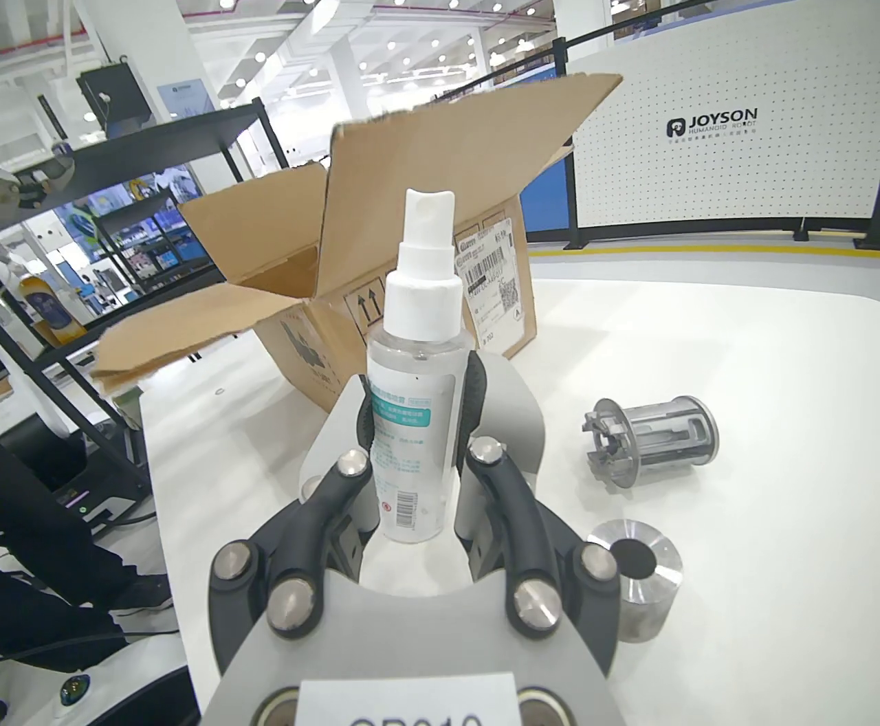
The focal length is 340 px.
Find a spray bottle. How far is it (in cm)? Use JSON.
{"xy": [416, 356], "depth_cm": 10.2}
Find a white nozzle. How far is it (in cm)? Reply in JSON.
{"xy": [423, 293], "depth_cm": 9.9}
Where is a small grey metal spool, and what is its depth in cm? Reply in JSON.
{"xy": [676, 432], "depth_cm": 19.8}
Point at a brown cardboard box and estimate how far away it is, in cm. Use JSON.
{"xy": [304, 243], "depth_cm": 49.5}
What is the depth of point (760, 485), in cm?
19.6
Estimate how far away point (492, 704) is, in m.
0.053
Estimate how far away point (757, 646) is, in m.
0.139
